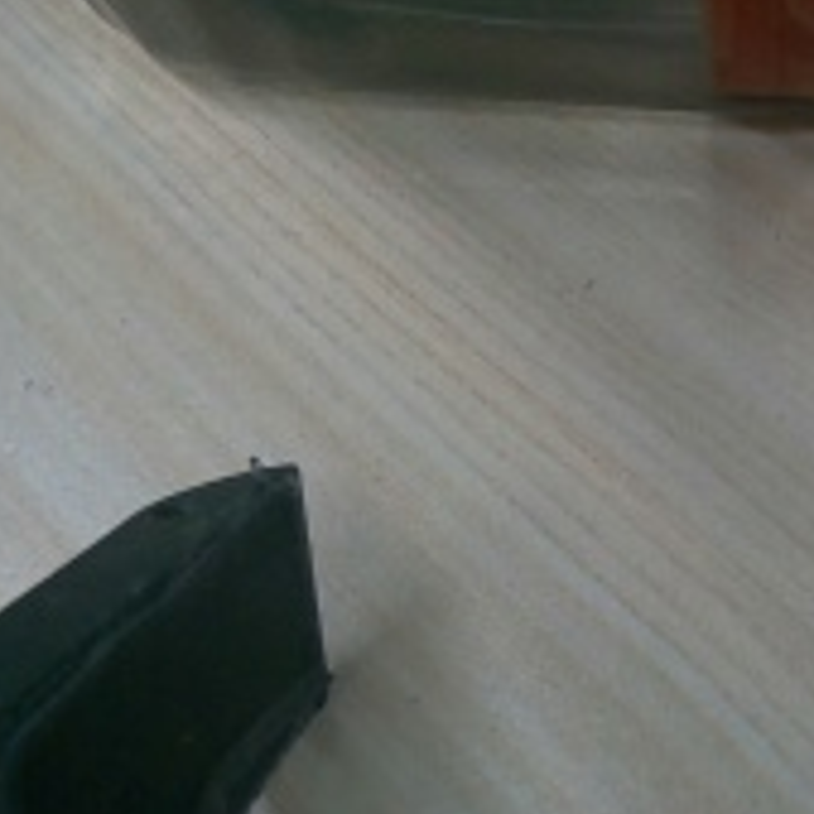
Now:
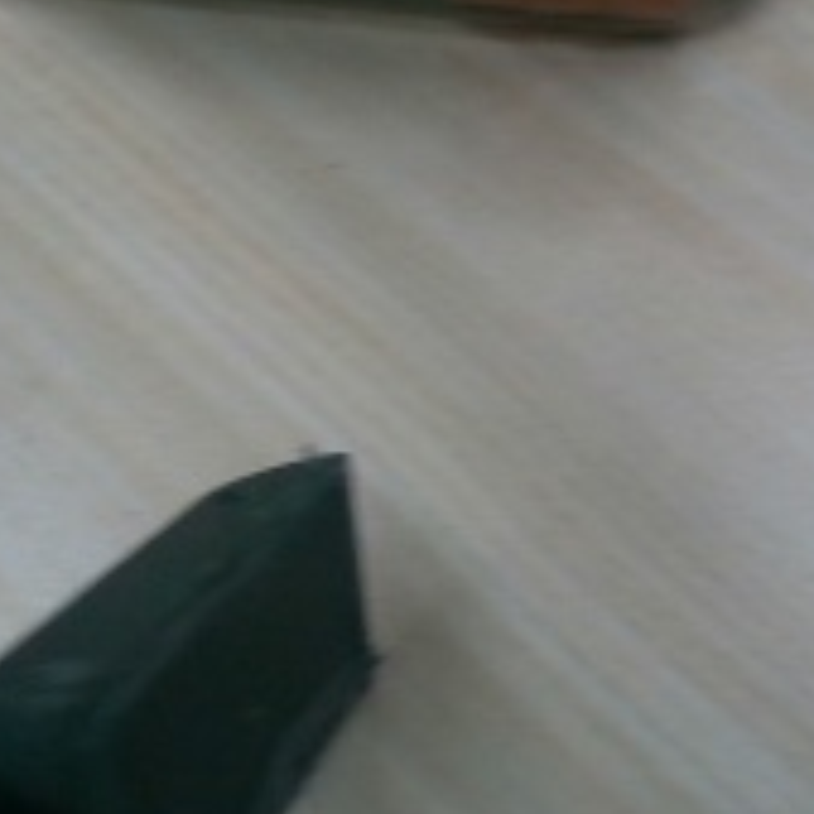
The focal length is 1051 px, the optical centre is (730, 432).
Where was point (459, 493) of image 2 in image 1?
[761, 676]
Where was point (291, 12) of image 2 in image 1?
[531, 109]
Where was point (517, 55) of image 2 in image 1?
[777, 148]
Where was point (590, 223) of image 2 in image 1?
out of view
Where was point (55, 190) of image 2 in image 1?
[302, 321]
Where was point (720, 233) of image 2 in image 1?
out of view
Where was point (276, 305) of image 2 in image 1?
[542, 451]
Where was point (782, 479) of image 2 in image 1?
out of view
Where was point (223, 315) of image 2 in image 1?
[487, 463]
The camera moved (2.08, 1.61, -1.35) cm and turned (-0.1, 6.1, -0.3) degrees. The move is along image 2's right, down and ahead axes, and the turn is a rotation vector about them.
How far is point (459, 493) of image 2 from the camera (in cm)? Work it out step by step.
Same point in image 1: (761, 676)
Lens distortion: small
With the camera's turn undone = (761, 676) rotated by (0.1, -6.1, 0.3) degrees = (648, 675)
Disparity in x = 648 - 459 = 189 px
Pixels from centre = 648 - 730 = -82 px
Depth = (focal length * move right - pixels from centre * move ahead) / disparity = (1051 * 2.08 - (-82) * (-1.35)) / 189 = (2186.08 - 110.7) / 189 = 2075.38 / 189 = 11.0 cm
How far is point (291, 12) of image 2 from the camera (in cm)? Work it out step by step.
Same point in image 1: (531, 109)
Lens distortion: small
With the camera's turn undone = (531, 109) rotated by (0.1, -6.1, 0.3) degrees = (414, 97)
Disparity in x = 414 - 291 = 123 px
Pixels from centre = 414 - 730 = -316 px
Depth = (focal length * move right - pixels from centre * move ahead) / disparity = (1051 * 2.08 - (-316) * (-1.35)) / 123 = (2186.08 - 426.6) / 123 = 1759.48 / 123 = 14.3 cm
